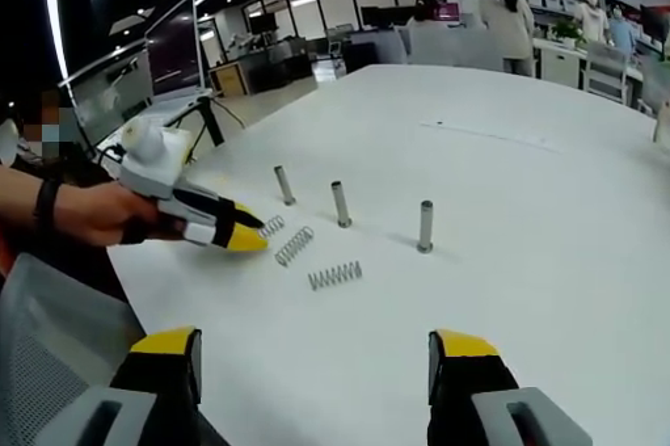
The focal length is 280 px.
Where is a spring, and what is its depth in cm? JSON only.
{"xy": [344, 273], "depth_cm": 27.3}
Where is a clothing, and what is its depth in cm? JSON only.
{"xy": [513, 28], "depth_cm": 137.6}
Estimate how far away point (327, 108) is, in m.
0.706
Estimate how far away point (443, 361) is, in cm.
7.7
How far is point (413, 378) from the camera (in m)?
0.175
